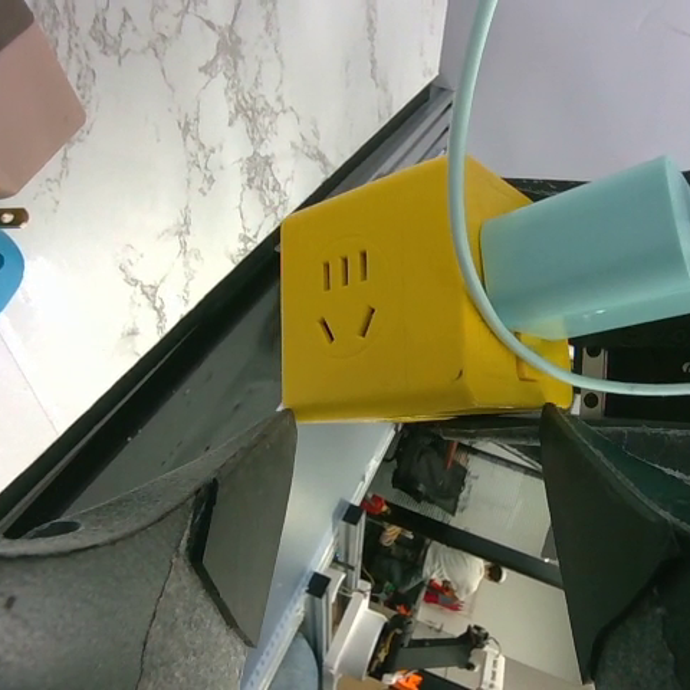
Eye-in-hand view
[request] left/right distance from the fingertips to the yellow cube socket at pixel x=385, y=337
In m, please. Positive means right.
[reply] -0.006
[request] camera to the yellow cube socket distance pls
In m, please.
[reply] 0.133
